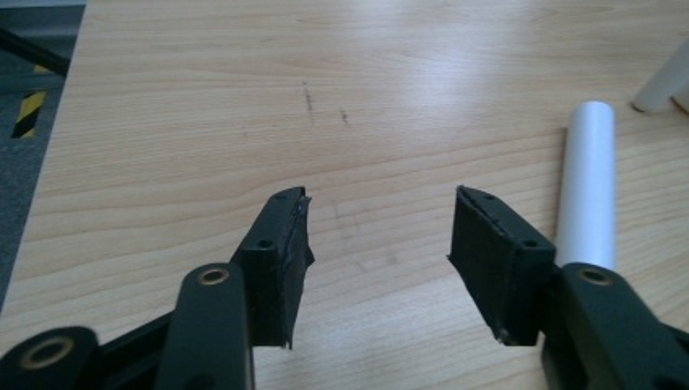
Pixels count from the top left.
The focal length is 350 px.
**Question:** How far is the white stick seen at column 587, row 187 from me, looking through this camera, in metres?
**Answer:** 0.185 m

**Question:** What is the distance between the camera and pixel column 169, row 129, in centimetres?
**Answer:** 20.9 cm

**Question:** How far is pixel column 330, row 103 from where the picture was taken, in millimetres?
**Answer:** 235 mm

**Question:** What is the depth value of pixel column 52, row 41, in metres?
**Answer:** 1.086 m

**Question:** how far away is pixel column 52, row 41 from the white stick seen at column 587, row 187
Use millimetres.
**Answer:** 1451 mm

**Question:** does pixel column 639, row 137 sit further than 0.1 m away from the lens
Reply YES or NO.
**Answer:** YES

